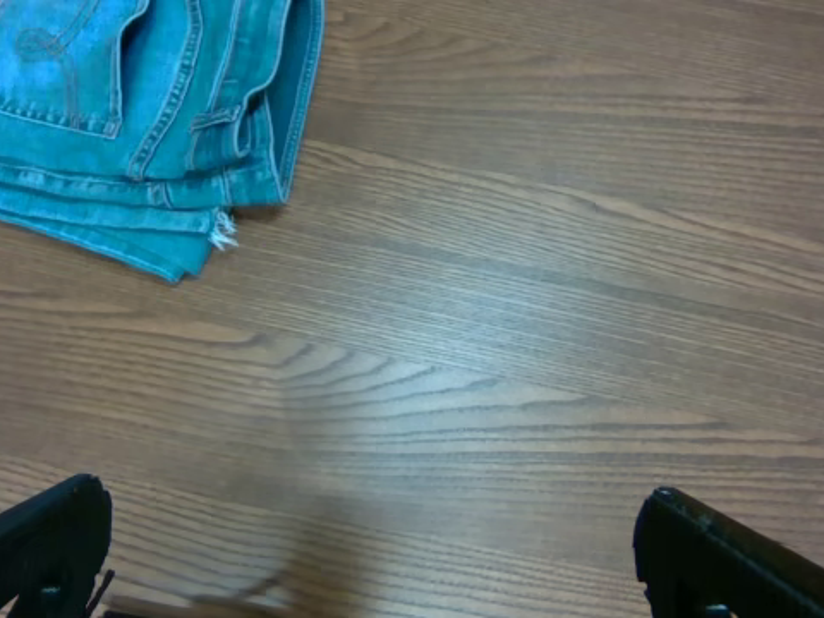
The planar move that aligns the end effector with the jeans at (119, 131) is 18.6 centimeters left and 1.2 centimeters up.
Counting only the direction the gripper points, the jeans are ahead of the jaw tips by 34.2 centimeters.
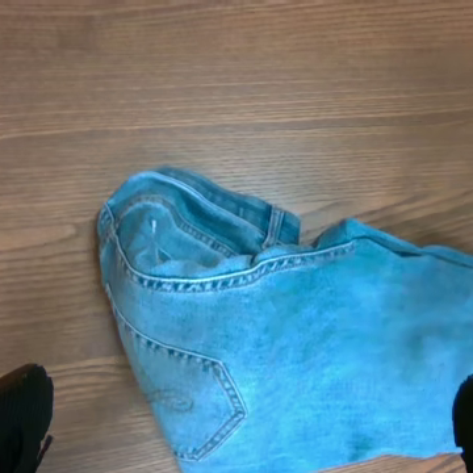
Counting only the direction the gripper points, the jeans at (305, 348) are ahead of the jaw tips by 24.2 centimeters.
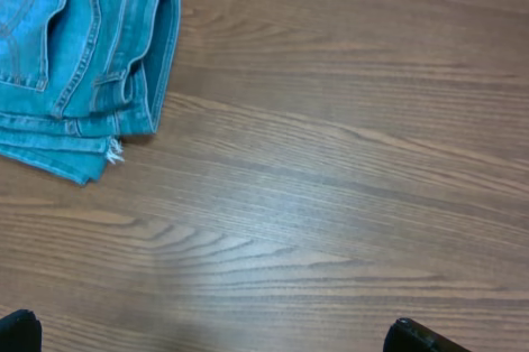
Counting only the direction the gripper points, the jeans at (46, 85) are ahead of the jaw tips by 34.3 centimeters.
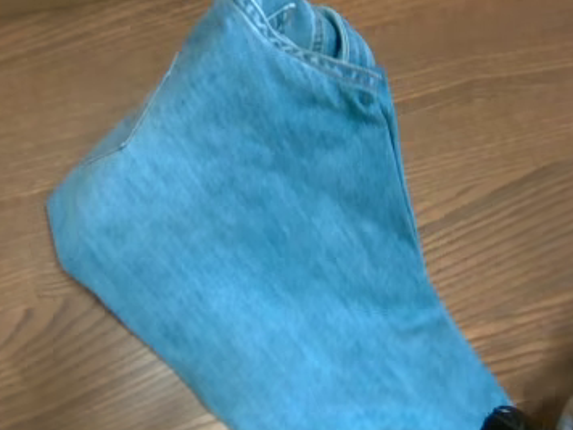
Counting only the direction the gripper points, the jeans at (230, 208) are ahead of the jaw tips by 30.6 centimeters.
